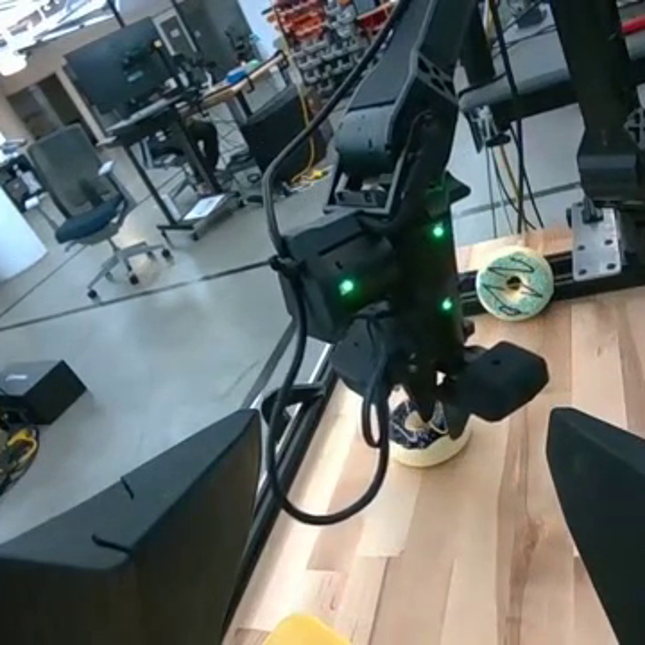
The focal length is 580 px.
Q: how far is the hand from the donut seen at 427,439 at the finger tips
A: 42.6 cm
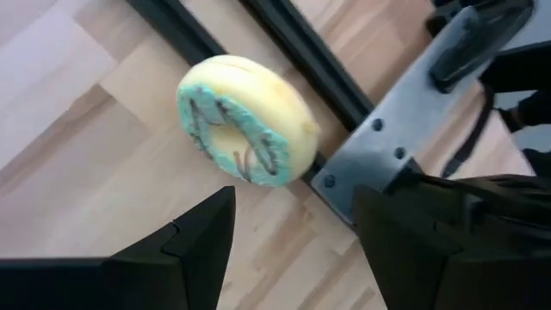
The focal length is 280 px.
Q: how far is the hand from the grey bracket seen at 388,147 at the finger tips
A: 13.4 cm
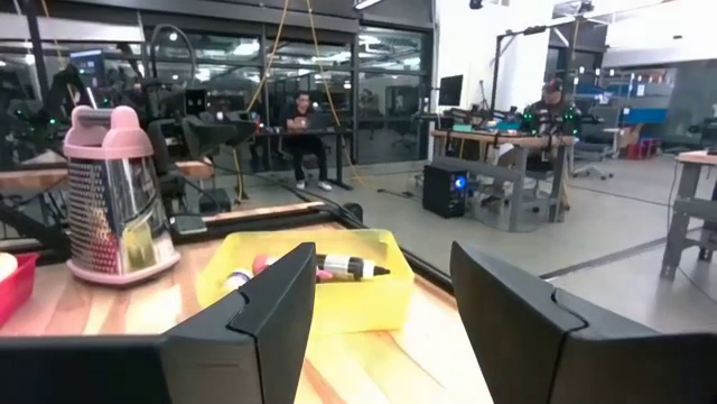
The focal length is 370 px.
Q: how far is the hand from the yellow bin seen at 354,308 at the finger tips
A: 33.5 cm
